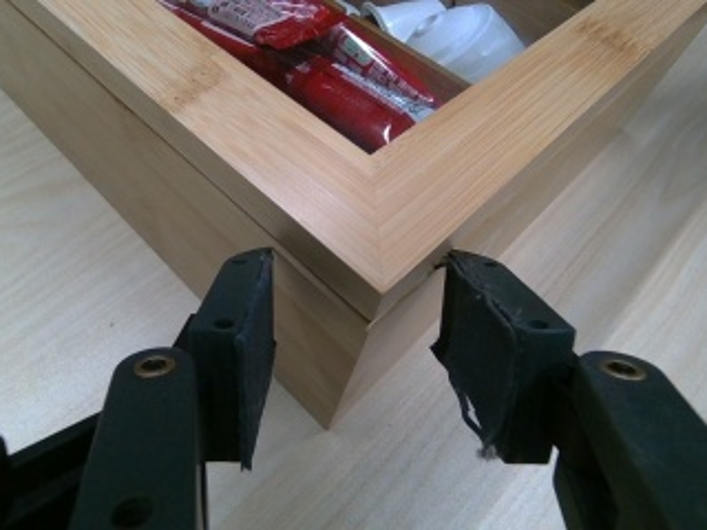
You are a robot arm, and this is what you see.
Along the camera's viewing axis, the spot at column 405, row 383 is 16.6 cm out.
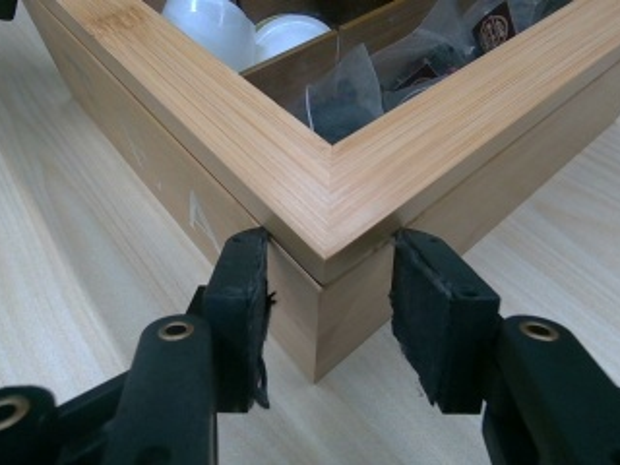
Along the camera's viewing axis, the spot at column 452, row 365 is 7.4 cm out.
